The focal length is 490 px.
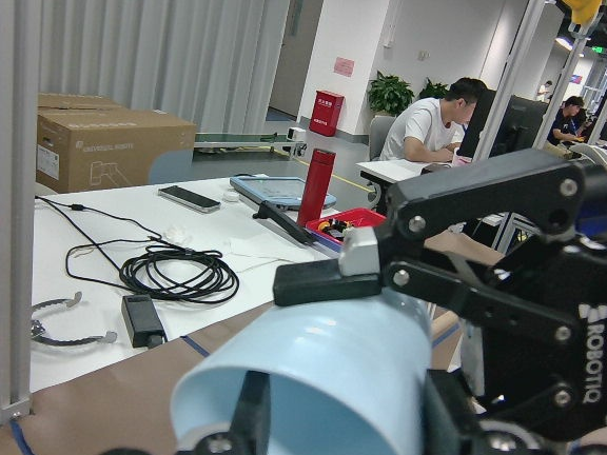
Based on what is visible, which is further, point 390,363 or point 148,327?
point 148,327

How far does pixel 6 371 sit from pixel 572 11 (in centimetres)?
183.4

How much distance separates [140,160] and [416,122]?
66.92 inches

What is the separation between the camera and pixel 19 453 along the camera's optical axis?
1.551ft

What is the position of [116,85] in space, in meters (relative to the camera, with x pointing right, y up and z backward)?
(-1.396, 1.060, -3.666)

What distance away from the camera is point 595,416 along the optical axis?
172 mm

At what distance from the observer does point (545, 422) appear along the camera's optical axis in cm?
17.5

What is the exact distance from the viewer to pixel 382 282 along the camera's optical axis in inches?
6.62

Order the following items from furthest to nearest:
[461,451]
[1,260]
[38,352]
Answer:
[38,352], [1,260], [461,451]

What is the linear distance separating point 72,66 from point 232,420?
3793 millimetres

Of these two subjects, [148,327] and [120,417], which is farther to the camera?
[148,327]

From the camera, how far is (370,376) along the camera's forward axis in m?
0.136

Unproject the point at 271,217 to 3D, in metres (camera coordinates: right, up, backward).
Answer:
(-0.089, 0.028, -1.353)

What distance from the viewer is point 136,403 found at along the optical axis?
0.564 meters

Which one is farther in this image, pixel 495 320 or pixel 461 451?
pixel 495 320

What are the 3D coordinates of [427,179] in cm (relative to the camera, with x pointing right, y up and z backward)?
(4.5, 1.7, -17.6)

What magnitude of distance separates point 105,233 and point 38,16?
30.65 inches

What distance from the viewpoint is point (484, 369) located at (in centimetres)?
17.2

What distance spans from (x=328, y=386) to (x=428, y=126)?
105.47 inches

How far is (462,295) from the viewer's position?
0.162 metres

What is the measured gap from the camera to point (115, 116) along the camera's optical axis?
310.0cm

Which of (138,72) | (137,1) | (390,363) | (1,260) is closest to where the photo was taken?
(390,363)
